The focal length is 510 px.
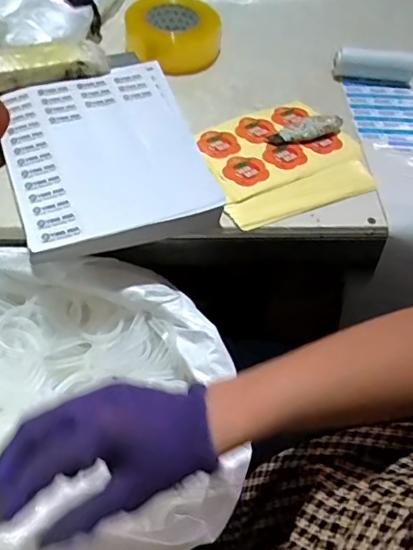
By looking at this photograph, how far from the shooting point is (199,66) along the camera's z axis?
2.511ft

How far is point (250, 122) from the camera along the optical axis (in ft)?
2.159

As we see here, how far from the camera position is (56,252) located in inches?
19.47

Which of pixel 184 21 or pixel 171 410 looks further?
pixel 184 21

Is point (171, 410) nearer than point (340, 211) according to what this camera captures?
Yes

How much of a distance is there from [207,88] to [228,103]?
3.6 cm

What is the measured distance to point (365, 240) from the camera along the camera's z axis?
589 mm

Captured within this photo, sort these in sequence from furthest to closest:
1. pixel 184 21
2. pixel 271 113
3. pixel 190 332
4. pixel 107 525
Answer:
pixel 184 21 > pixel 271 113 > pixel 190 332 > pixel 107 525

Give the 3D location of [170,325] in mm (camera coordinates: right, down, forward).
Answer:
(-39, 55, 556)

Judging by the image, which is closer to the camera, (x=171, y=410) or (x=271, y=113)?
(x=171, y=410)

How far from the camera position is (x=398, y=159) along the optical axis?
2.105 feet

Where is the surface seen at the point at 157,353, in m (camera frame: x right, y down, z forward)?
(-0.053, 0.085, 0.556)

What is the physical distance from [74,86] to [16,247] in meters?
0.223

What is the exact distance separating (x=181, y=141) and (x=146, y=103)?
3.16 inches

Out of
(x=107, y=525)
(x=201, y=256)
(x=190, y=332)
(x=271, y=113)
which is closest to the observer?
(x=107, y=525)

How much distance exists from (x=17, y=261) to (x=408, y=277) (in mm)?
453

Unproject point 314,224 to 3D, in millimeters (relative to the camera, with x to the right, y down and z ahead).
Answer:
(124, -58, 574)

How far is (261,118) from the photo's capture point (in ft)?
2.176

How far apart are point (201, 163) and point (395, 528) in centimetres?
40.3

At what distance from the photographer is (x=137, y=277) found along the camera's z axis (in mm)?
576

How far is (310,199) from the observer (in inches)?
23.27

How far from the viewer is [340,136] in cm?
64.4

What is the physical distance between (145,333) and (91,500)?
25.1 centimetres
